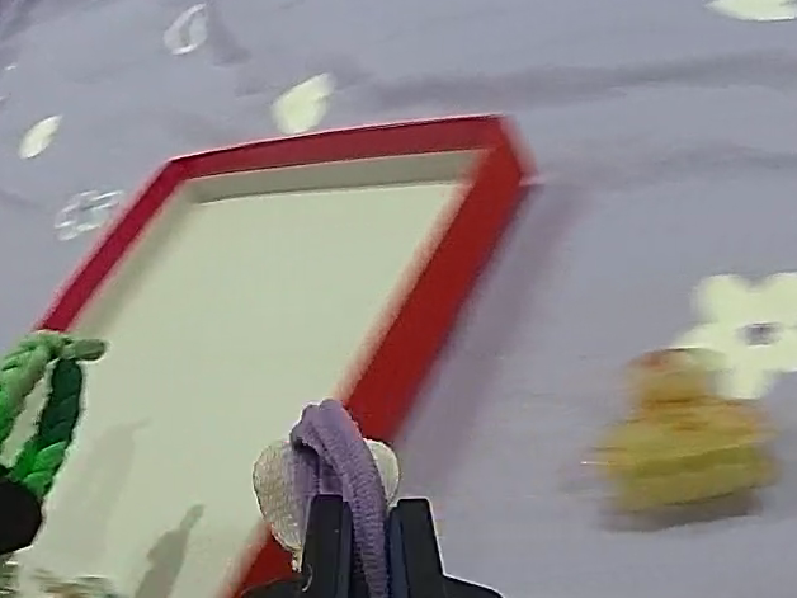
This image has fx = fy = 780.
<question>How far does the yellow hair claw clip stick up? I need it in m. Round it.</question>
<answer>0.02</answer>
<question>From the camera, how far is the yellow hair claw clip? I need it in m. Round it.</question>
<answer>0.17</answer>
